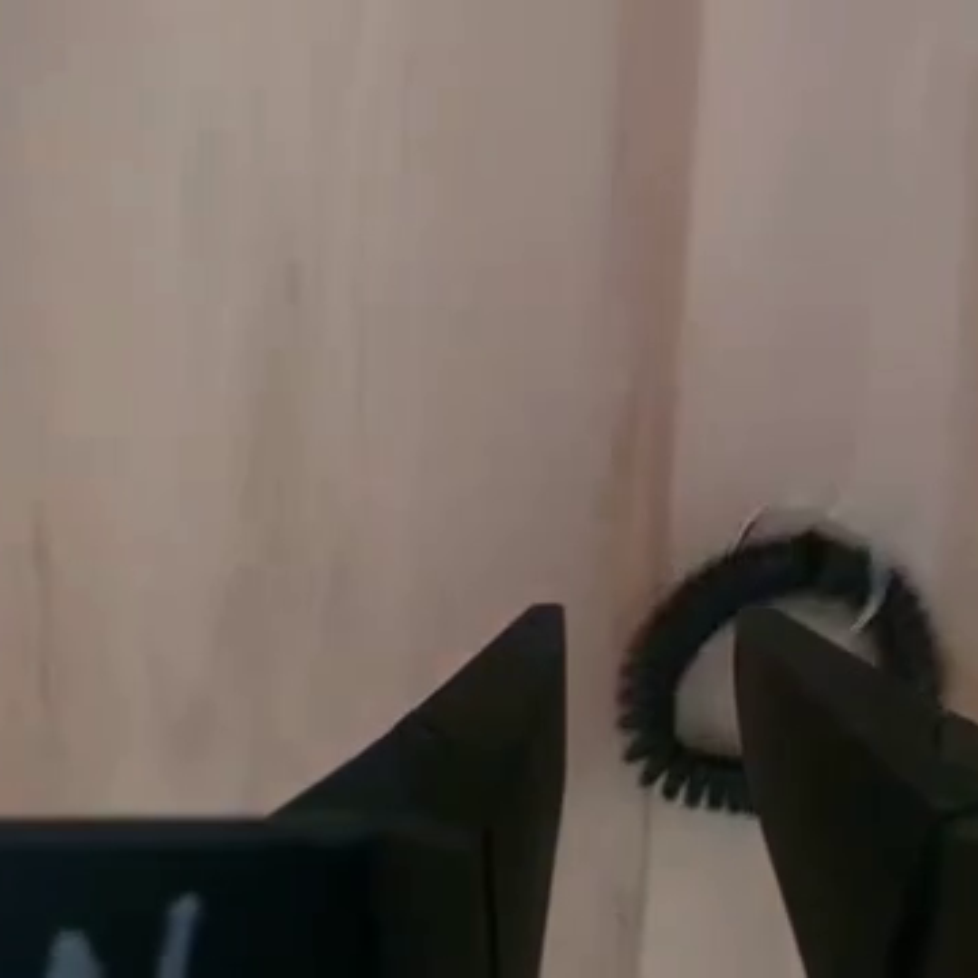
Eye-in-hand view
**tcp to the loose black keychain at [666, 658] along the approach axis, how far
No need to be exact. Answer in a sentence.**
The forward distance from the fingertips along the approach axis to the loose black keychain at [666, 658] is 3 centimetres.

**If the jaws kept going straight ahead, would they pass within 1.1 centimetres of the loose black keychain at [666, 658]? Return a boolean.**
False

